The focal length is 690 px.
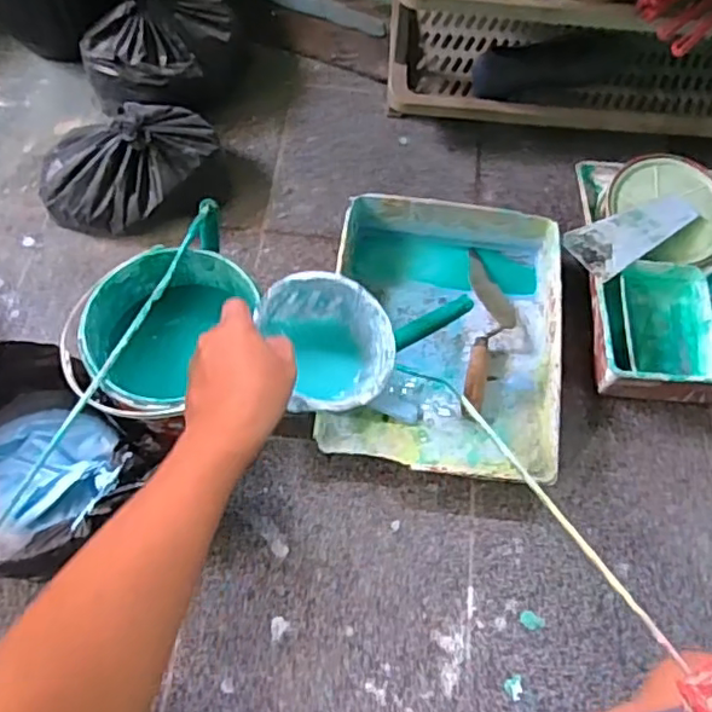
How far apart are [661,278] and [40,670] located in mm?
835

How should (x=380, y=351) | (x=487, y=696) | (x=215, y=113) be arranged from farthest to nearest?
(x=215, y=113)
(x=487, y=696)
(x=380, y=351)

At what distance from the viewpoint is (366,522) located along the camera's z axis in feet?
2.564

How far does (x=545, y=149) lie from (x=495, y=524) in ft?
1.960

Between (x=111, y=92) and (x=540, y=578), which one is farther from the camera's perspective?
(x=111, y=92)

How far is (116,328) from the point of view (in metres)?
0.740

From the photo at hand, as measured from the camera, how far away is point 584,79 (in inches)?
39.42

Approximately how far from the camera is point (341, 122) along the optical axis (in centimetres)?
106.3

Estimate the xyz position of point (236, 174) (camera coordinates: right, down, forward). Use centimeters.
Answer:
(-17.8, -27.0, 102.1)

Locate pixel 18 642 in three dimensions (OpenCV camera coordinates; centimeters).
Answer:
(-14.7, 12.5, 30.5)

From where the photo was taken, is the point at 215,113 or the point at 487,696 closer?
the point at 487,696

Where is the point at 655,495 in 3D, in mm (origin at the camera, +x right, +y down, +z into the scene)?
(357, 165, 809)

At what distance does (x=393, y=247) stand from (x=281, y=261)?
15.7cm

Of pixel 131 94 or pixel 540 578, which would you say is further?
pixel 131 94

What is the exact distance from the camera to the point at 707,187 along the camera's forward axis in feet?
3.076

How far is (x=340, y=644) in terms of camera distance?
0.723 meters

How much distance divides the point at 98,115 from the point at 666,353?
2.871 feet

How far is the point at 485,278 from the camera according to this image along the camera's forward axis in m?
0.915

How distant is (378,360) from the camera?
0.617m

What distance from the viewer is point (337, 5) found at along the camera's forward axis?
1119mm

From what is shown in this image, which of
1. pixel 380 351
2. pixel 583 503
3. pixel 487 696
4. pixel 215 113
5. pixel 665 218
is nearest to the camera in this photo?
pixel 380 351

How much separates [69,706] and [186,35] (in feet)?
2.949

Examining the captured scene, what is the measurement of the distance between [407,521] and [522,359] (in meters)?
0.247
